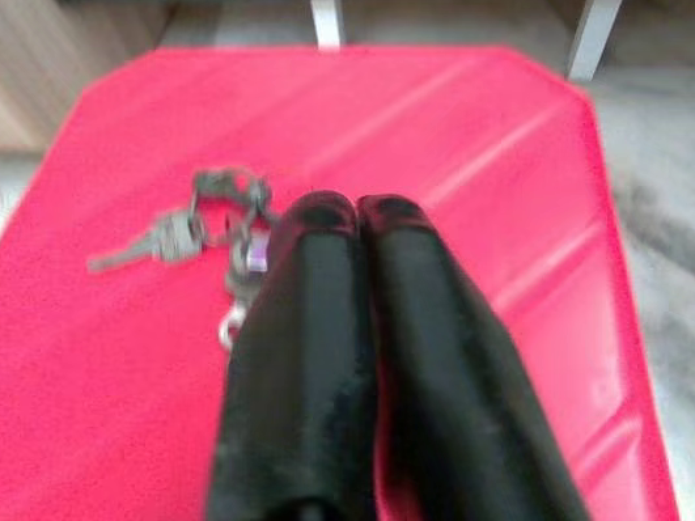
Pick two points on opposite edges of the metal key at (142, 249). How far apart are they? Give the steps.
Real span ≈ 4.9 cm
Endpoints: (90, 271), (202, 226)
Span in pixels = √((202 - 90)² + (271 - 226)²) = 121 px
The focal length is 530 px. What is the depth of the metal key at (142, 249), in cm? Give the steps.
Depth = focal length × real span / span in pixels = 530 × 4.9 / 121 = 21.5 cm
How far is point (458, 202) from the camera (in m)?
0.215
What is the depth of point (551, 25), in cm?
90.3
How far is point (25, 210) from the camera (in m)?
0.245
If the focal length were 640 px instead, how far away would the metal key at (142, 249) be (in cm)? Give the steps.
Depth = focal length × real span / span in pixels = 640 × 4.9 / 121 = 25.9 cm
